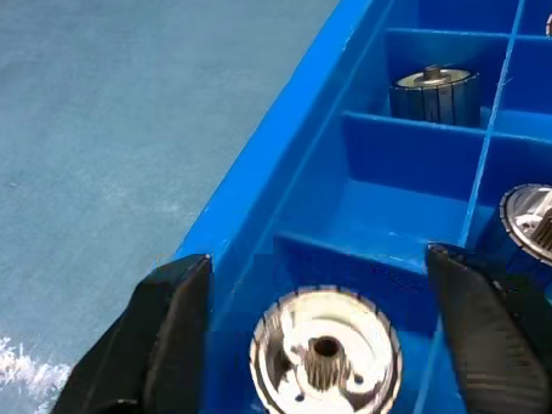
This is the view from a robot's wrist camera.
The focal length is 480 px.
Of the spot at pixel (428, 50) and the shiny silver metal roller located at (324, 363), the shallower in depth is the shiny silver metal roller located at (324, 363).
The spot at pixel (365, 97) lies at roughly 202 mm from the camera.
The z-distance from the camera to the spot at pixel (87, 397) is 64 mm.
